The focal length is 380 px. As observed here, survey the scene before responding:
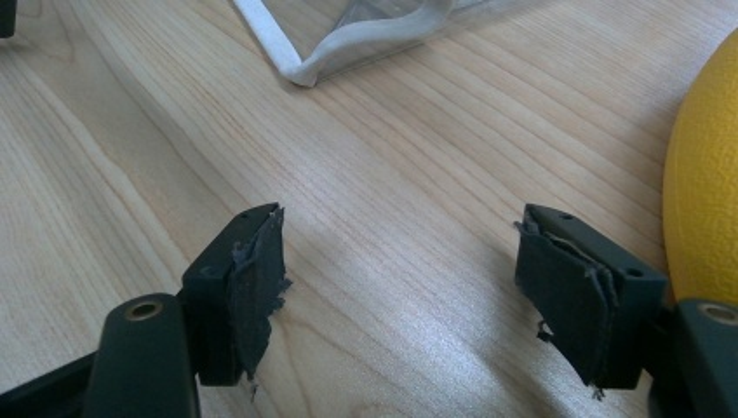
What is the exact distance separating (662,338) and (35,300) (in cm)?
14.8

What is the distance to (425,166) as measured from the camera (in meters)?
0.13

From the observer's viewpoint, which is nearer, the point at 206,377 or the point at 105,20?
the point at 206,377

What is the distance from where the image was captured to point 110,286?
0.352ft

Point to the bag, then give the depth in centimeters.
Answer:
(348, 44), 14.0 centimeters

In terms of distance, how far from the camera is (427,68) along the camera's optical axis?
0.15 m

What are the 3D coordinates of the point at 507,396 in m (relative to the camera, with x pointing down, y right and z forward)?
(0.046, 0.034, 0.093)

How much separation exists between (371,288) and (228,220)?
49 millimetres

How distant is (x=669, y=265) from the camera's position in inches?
3.92

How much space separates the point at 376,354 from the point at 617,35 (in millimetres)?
164

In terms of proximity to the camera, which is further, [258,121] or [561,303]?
[258,121]

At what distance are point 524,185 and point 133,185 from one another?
0.13m

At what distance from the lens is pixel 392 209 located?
0.12 metres

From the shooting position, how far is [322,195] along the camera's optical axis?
0.399ft

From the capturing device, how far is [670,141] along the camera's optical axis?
0.11 m

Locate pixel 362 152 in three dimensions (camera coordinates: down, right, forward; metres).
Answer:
(-0.019, -0.002, 0.130)

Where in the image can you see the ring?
(705, 175)

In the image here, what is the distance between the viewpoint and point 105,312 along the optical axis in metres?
0.10

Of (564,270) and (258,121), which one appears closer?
(564,270)
